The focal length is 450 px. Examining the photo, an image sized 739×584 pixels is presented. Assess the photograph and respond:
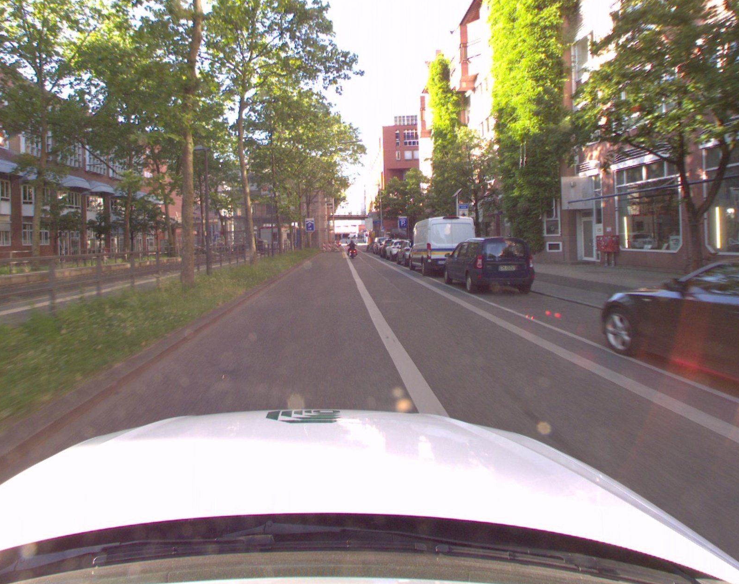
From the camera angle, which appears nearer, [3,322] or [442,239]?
[3,322]

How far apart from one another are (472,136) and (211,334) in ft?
103

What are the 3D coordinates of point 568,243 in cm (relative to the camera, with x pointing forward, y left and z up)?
(2573, -1023, 265)

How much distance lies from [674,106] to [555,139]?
3101 mm

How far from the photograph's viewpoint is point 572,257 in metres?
25.8

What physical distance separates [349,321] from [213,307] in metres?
2.99

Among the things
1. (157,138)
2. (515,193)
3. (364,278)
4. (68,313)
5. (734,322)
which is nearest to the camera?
(734,322)

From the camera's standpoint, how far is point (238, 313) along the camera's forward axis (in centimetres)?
917

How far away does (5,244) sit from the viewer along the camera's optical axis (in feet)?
116

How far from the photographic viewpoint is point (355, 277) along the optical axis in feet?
61.1

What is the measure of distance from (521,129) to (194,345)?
78.4ft

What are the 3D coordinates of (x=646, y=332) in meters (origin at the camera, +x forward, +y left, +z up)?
(6.18, -3.26, -0.43)

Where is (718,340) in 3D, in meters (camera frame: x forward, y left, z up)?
(5.25, -3.41, -0.43)

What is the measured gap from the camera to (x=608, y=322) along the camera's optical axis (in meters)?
6.97

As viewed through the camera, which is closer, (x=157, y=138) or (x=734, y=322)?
(x=734, y=322)

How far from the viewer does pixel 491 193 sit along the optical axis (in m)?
32.6

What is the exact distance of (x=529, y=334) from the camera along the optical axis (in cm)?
768

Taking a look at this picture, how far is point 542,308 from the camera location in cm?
1054

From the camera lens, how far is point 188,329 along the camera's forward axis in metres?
7.00

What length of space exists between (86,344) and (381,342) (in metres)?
4.03

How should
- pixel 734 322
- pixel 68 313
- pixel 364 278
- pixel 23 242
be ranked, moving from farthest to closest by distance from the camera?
pixel 23 242 → pixel 364 278 → pixel 68 313 → pixel 734 322

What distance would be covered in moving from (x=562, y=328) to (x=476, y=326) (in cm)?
139
